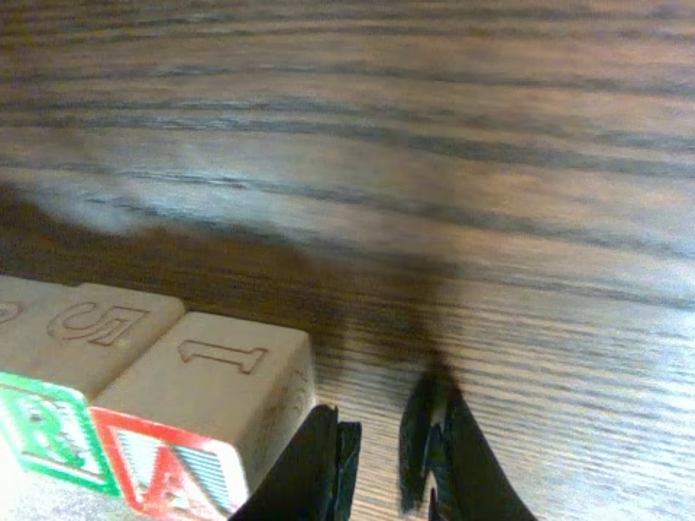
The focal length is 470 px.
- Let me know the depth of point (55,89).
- 92 millimetres
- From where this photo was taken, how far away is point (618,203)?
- 68 millimetres
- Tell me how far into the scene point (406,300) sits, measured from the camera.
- 88 millimetres
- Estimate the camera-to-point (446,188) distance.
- 75 millimetres
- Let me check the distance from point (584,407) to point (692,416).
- 17 millimetres
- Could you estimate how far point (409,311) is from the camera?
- 89 millimetres
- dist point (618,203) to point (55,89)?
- 103 millimetres
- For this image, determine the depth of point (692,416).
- 79 millimetres
